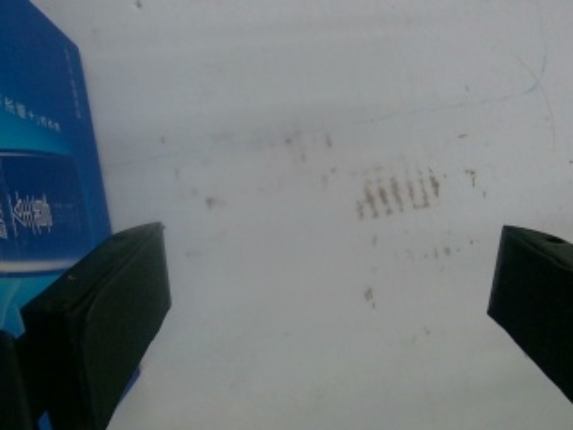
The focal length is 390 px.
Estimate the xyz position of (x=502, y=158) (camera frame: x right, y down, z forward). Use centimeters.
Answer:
(18.0, -4.7, 32.1)

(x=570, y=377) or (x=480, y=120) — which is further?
(x=480, y=120)

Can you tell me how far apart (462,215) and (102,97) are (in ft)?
0.968

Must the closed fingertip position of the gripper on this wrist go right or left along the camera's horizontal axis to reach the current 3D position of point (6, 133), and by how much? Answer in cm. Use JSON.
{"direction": "left", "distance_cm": 13.5}

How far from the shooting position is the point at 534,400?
0.330 m

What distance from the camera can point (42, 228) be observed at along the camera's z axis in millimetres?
188

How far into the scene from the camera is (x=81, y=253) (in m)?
0.227

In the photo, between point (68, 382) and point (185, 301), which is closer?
point (68, 382)

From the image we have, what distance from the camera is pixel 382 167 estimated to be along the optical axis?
1.016ft

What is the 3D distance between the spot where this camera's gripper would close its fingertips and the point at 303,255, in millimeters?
192

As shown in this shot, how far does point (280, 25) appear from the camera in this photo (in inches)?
11.75

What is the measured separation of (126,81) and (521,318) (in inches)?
11.46

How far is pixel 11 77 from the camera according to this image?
0.184 meters

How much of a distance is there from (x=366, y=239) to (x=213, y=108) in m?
0.155

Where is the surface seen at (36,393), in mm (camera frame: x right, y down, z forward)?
(-40, 29, 62)

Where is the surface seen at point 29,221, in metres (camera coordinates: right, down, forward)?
(-0.118, 0.003, 0.179)

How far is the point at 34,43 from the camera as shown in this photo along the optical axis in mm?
215

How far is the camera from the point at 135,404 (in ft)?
0.961

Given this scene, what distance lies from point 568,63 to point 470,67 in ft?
0.295

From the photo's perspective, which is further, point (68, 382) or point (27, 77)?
point (27, 77)

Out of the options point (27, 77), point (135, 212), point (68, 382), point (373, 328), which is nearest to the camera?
point (68, 382)

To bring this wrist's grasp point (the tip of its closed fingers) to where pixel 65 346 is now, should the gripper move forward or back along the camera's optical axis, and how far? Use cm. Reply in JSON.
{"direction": "back", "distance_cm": 5.2}

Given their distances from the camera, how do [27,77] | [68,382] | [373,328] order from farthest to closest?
[373,328] > [27,77] > [68,382]

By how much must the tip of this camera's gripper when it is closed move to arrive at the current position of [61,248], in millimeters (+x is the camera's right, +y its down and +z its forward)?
(-129, 10, 92)

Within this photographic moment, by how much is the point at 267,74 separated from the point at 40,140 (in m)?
0.164

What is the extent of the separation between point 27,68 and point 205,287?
177 mm

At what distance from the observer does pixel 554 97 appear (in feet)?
1.066
